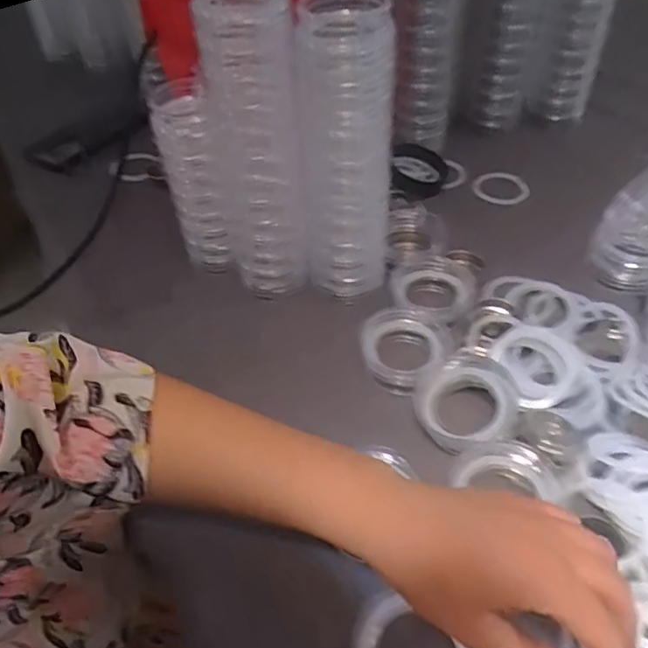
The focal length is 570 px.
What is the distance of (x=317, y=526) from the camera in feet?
0.883

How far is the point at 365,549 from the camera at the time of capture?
26.3 centimetres

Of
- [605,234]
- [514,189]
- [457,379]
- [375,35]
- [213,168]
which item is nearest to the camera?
[375,35]

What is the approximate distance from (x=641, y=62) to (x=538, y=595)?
0.675 meters

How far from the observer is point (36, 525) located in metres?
0.330

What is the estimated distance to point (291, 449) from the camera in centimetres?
28.7

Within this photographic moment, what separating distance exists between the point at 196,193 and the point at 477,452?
1.048ft

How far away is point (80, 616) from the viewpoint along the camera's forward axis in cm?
46.0

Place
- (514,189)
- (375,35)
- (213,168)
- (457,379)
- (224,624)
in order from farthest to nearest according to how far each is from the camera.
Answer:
(514,189) → (213,168) → (457,379) → (375,35) → (224,624)

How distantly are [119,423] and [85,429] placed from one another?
0.71 inches

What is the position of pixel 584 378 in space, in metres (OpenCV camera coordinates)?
(0.194, 0.040, 0.428)

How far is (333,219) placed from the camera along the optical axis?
0.464 m

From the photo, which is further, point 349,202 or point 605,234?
point 605,234

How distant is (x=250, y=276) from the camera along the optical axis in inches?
20.70

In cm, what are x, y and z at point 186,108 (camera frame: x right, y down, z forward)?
(-11.4, -17.9, 47.2)

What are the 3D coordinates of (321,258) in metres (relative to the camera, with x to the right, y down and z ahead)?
(-0.002, -0.057, 0.492)

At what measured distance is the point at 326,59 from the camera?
375mm

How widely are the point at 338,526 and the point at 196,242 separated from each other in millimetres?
355

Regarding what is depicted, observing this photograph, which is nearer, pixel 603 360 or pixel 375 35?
pixel 375 35

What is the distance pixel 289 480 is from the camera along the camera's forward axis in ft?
0.897

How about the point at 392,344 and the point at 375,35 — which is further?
the point at 392,344

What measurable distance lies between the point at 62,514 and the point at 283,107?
303mm

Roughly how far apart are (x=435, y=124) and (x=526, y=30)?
0.144 m
